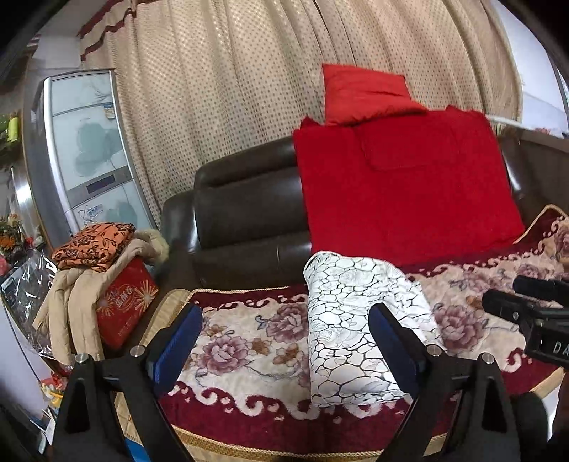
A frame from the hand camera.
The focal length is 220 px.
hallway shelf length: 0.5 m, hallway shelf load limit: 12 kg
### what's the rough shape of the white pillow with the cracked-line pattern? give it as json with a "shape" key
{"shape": "rectangular"}

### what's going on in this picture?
a dark sofa with a floral cover, a blanket and some cushions sits in front of a patterned curtain, with black gripper parts showing at the bottom and right edges.

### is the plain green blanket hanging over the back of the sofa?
there's a plain blanket over the back of the sofa, but it's red, not green.

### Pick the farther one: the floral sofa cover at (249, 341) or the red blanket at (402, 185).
The red blanket.

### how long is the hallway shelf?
the hallway shelf is 0.5 m long.

